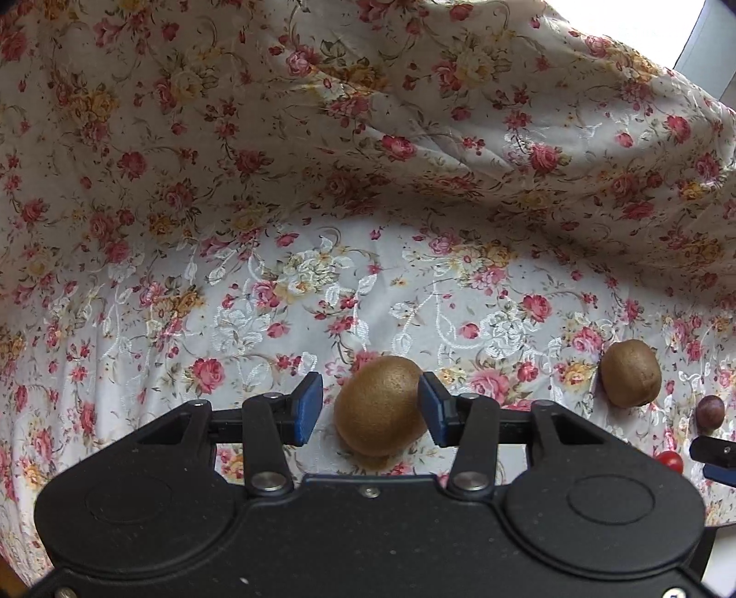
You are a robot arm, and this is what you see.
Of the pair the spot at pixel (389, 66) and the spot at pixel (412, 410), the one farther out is the spot at pixel (389, 66).
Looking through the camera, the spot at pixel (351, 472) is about 18.7 centimeters away.
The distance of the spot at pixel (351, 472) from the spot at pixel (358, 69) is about 25.9 centimeters.
